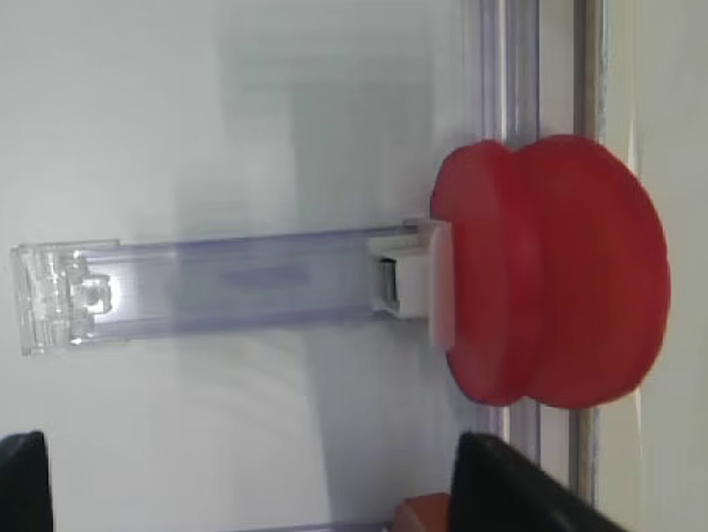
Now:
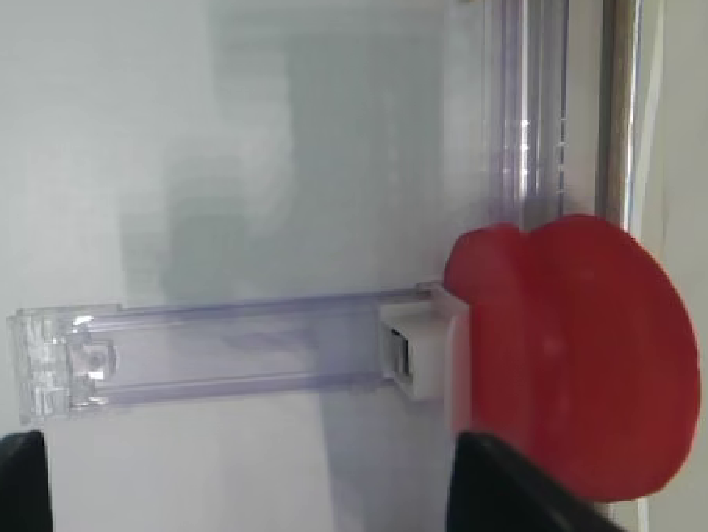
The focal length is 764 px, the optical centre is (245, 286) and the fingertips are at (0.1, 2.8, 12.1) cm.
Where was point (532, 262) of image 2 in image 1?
[514, 178]
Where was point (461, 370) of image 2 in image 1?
[446, 286]
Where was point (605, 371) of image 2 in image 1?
[581, 273]
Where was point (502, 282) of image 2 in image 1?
[484, 197]
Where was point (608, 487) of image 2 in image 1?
[586, 389]
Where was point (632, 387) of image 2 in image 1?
[606, 285]
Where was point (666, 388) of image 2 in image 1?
[638, 284]
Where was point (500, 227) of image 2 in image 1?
[484, 144]
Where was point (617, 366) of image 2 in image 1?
[593, 267]
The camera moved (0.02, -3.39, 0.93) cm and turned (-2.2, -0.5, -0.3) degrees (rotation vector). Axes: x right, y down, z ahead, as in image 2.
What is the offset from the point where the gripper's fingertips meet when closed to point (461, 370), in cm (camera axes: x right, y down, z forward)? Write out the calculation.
Same point in image 1: (446, 286)
Lens distortion: small
Without the rotation = (446, 286) rotated by (2.2, 0.5, 0.3) degrees = (453, 258)
Parallax in y = 258 - 370 = -112 px
Pixels from centre = 258 - 286 = -28 px
Depth = (focal length * move down - pixels from centre * move ahead) / parallax = (764 * (-3.39) - (-28) * 0.93) / (-112) = (-2589.96 - (-26.04)) / (-112) = -2563.92 / (-112) = 22.9 cm
Right of the camera = (x - centre x) * depth / focal length = (461 - 245) * 22.9 / 764 = 6.5 cm
Down from the camera = (y - centre y) * depth / focal length = (370 - 286) * 22.9 / 764 = 2.5 cm
From the fingertips = (right, down, depth) - fingertips = (6.5, 2.5, 22.9) - (0.1, 2.8, 12.1) = (6.4, -0.3, 10.8) cm
Would closing now pinch that exact spot? no
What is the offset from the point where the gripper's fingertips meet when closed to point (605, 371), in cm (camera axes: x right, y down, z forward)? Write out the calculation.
Same point in image 1: (581, 273)
Lens distortion: small
Without the rotation = (581, 273) rotated by (2.2, 0.5, 0.3) degrees = (590, 245)
Parallax in y = 245 - 371 = -126 px
Pixels from centre = 245 - 286 = -41 px
Depth = (focal length * move down - pixels from centre * move ahead) / parallax = (764 * (-3.39) - (-41) * 0.93) / (-126) = (-2589.96 - (-38.13)) / (-126) = -2551.83 / (-126) = 20.3 cm
Right of the camera = (x - centre x) * depth / focal length = (605 - 245) * 20.3 / 764 = 9.6 cm
Down from the camera = (y - centre y) * depth / focal length = (371 - 286) * 20.3 / 764 = 2.3 cm
From the fingertips = (right, down, depth) - fingertips = (9.6, 2.3, 20.3) - (0.1, 2.8, 12.1) = (9.5, -0.5, 8.2) cm
Would closing now pinch that exact spot? no
